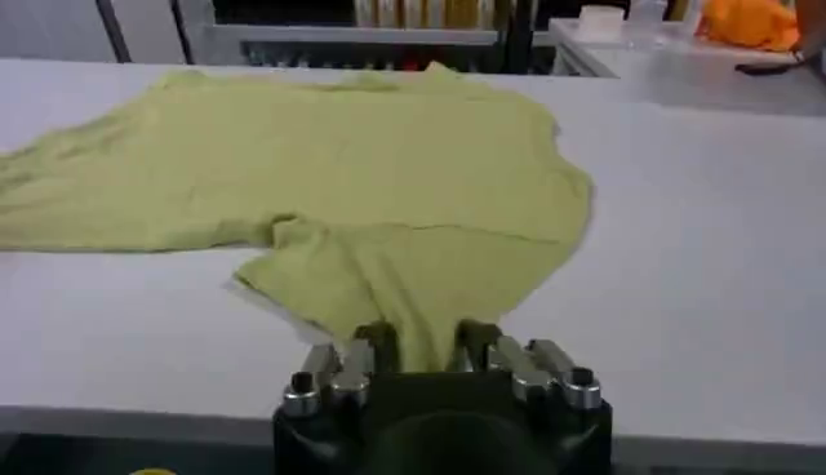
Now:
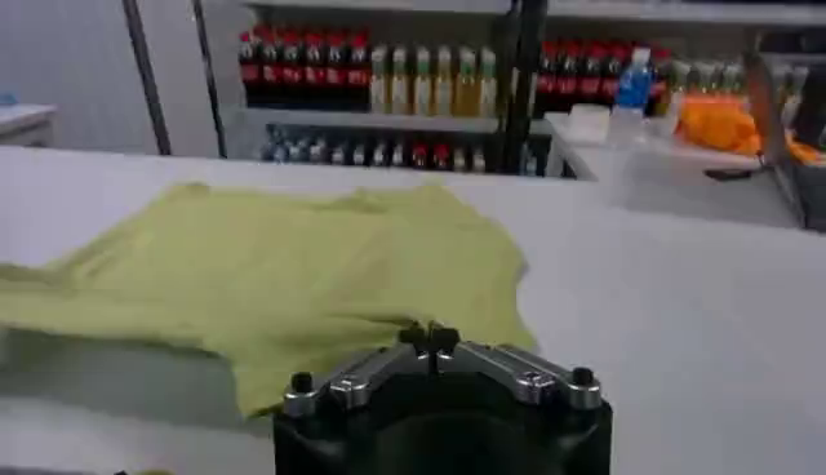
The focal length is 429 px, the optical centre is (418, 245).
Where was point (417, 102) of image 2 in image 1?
[407, 13]
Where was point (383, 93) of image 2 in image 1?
[370, 3]
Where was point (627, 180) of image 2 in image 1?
[651, 77]
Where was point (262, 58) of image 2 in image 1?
out of view
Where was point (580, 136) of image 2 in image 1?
[592, 37]
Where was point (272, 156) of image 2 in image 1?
hidden
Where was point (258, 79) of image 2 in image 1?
out of view
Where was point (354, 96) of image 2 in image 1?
[336, 7]
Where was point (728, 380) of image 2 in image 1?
[804, 271]
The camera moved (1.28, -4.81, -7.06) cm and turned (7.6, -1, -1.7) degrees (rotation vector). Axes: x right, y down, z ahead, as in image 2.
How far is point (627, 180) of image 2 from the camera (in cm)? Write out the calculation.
Same point in image 1: (651, 77)
Lens distortion: small
Without the rotation = (651, 77) rotated by (-7.6, 1, 1.7) degrees = (655, 145)
Disparity in y = 145 - 180 = -35 px
Pixels from centre = 145 - 245 = -100 px
Depth = (focal length · move down - pixels from centre · move ahead) / disparity = (429 · (-4.81) - (-100) · (-7.06)) / (-35) = (-2063.49 - 706) / (-35) = -2769.49 / (-35) = 79.1 cm
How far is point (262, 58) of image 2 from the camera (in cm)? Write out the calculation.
Same point in image 1: out of view, so can't triangulate
Depth ≈ 137.9 cm
